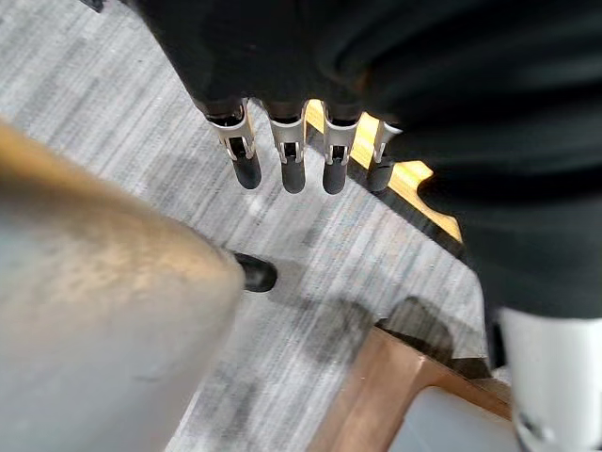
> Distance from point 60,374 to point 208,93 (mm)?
87 mm
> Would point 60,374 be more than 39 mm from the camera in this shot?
Yes
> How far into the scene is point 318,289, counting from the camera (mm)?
586 mm
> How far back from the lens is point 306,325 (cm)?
57.8 cm
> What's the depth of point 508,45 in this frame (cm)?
4.5 cm
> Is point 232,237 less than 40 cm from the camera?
No
